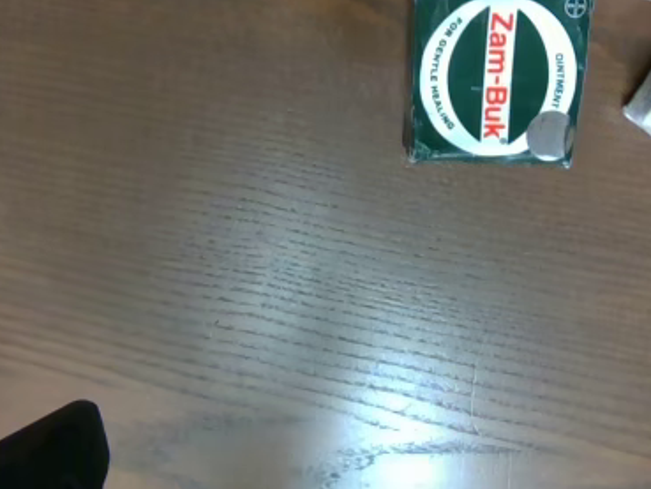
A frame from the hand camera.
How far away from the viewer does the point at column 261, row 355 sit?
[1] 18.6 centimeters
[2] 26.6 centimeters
[2] 26.6 centimeters
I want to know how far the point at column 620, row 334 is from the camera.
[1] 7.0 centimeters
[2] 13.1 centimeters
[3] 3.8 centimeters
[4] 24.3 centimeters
[4] 24.3 centimeters
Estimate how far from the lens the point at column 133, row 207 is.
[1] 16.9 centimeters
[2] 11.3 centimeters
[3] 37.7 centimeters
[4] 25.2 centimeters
[4] 25.2 centimeters
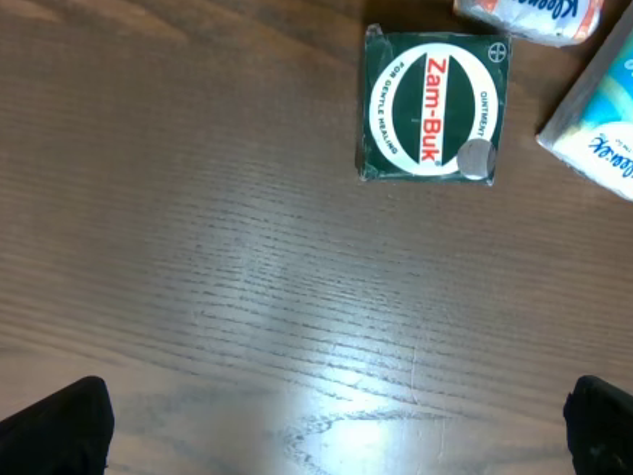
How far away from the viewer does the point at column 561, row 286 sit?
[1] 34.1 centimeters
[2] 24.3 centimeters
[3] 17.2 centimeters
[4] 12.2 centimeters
[2] 24.3 centimeters
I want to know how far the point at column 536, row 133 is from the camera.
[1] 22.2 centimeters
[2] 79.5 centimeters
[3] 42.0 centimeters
[1] 22.2 centimeters
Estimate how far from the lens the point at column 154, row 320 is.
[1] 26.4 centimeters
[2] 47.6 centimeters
[1] 26.4 centimeters
